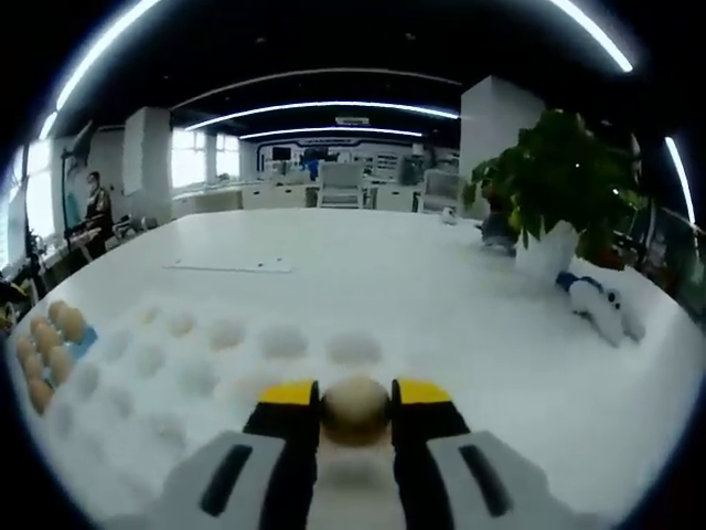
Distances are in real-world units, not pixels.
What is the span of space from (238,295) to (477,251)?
494mm

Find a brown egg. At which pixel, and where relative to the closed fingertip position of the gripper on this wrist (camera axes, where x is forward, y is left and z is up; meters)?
(354,410), offset (-0.038, 0.012, -0.005)

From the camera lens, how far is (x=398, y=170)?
9.671ft

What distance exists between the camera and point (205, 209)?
8.615 feet

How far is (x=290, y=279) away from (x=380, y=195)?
2272mm

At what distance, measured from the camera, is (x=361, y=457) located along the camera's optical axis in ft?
0.345

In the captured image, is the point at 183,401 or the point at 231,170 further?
the point at 231,170

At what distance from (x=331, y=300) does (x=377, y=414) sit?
0.195 metres

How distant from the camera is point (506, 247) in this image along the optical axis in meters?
0.495

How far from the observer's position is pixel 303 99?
3726mm

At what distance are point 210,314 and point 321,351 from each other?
150 millimetres

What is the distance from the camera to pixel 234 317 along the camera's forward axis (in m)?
0.233

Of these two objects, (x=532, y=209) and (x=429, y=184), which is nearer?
(x=532, y=209)

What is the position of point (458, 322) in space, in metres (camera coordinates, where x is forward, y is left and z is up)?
(0.241, -0.116, -0.056)

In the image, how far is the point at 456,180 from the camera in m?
2.311

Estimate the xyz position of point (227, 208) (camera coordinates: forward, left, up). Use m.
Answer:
(3.053, 1.962, 0.994)

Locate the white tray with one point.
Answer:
(209, 366)

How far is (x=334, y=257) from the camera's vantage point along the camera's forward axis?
1.345 feet

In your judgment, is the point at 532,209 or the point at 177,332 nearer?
the point at 177,332
